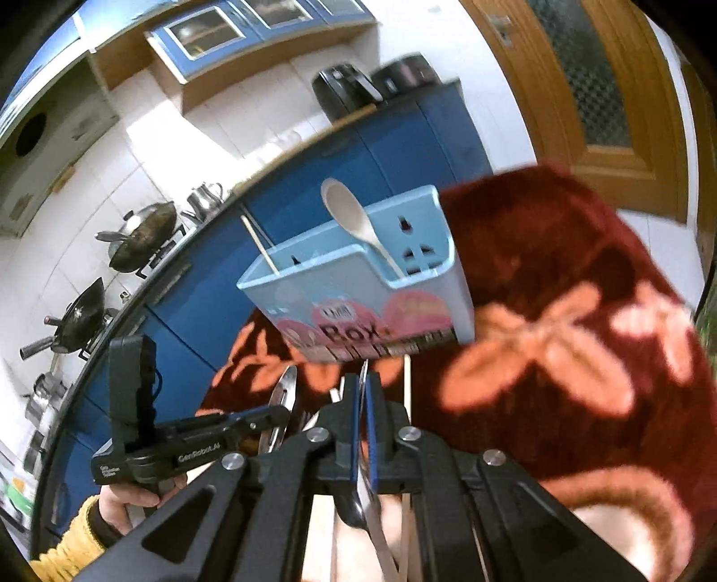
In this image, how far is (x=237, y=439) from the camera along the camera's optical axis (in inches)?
6.69

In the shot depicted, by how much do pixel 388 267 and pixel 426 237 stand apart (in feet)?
0.135

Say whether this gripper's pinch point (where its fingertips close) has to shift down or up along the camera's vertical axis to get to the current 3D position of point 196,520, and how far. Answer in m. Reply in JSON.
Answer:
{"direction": "down", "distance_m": 0.018}

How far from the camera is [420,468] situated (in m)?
0.067

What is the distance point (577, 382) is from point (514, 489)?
0.122m

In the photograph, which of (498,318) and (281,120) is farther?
(281,120)

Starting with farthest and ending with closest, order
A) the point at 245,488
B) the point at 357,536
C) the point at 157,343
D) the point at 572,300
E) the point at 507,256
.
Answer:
the point at 157,343
the point at 507,256
the point at 572,300
the point at 357,536
the point at 245,488

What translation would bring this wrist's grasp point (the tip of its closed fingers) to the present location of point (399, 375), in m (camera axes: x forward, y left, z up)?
(0.088, -0.031, -0.016)

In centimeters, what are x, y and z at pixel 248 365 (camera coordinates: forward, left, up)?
(35.4, 15.3, -7.6)

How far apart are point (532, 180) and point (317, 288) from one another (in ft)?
1.107

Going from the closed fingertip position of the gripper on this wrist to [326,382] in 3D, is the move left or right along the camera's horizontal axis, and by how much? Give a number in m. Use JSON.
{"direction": "left", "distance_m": 0.032}

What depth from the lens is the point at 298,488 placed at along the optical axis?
0.057 metres

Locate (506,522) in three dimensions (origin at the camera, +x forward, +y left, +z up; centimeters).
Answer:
(4.3, -3.4, -5.0)

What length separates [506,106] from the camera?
0.917 metres

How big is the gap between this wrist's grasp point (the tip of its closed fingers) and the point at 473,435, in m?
0.084

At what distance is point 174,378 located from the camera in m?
0.649

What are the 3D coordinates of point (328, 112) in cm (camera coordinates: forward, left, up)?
(101.9, 14.3, 91.6)

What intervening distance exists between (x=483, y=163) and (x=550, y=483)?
5.045 feet

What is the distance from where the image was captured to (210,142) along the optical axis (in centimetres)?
92.2

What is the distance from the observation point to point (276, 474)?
62 millimetres

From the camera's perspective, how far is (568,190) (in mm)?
237

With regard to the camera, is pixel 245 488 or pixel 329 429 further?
pixel 329 429

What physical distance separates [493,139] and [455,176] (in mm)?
394

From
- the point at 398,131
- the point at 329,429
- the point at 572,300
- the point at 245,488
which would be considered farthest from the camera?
the point at 398,131

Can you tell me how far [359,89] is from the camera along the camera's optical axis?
893mm

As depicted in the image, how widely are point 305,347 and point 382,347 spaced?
0.084 meters
